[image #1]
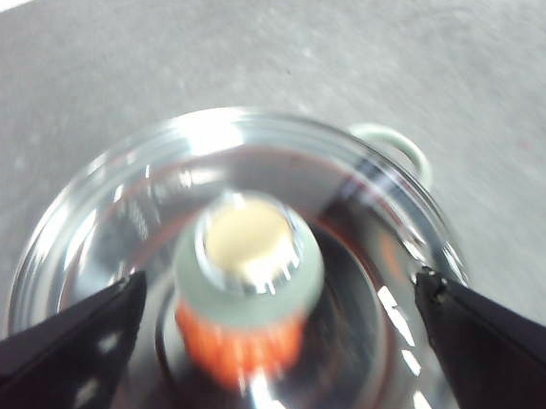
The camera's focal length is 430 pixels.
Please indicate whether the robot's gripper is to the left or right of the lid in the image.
left
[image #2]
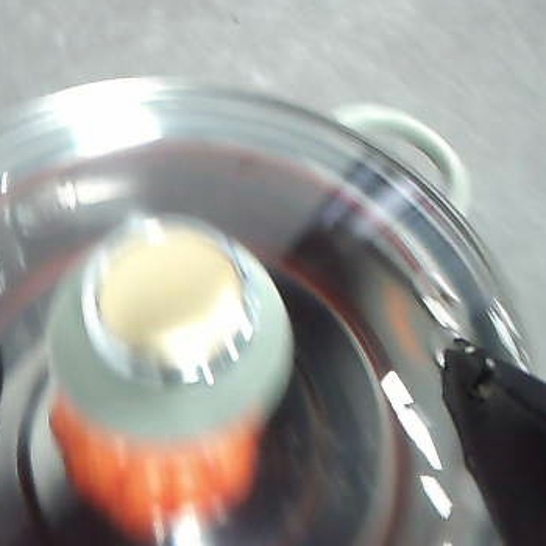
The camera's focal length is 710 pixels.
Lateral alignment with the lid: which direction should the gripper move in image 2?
right
